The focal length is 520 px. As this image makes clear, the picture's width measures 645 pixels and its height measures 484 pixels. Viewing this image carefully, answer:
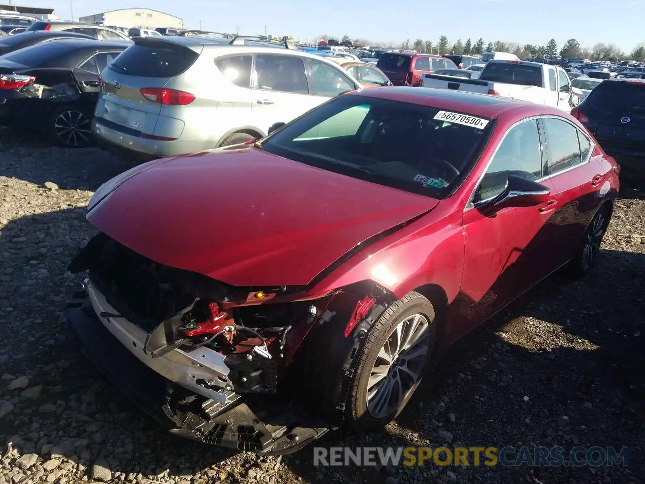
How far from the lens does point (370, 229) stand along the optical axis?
2.57m

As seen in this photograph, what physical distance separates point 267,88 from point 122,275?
4264 millimetres

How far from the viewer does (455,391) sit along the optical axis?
3215mm

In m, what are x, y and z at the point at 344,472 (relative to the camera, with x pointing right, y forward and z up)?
(0.11, 2.55, -1.14)

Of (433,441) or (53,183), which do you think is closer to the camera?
(433,441)

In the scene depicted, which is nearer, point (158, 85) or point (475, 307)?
point (475, 307)

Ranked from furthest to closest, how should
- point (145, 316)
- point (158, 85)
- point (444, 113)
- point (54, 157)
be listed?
point (54, 157), point (158, 85), point (444, 113), point (145, 316)

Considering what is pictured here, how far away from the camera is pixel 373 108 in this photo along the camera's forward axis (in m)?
3.86

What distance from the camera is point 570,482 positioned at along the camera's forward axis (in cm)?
265

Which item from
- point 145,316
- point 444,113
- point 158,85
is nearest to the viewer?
point 145,316

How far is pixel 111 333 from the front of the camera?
2.68 metres

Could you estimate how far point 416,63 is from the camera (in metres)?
18.9

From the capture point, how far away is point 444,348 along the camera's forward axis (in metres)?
3.10

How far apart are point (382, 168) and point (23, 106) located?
6164 millimetres

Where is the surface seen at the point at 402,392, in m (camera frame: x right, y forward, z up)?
(0.45, 2.86, -0.84)

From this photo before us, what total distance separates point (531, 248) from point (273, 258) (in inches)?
84.1

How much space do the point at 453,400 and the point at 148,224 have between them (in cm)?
205

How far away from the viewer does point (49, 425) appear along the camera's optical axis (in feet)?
8.55

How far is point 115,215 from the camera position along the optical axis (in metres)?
2.65

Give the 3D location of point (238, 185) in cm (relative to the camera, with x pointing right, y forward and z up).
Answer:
(-48, 295, 32)

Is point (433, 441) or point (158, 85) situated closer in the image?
point (433, 441)

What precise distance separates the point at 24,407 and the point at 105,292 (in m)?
0.75

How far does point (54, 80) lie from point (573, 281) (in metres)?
7.22
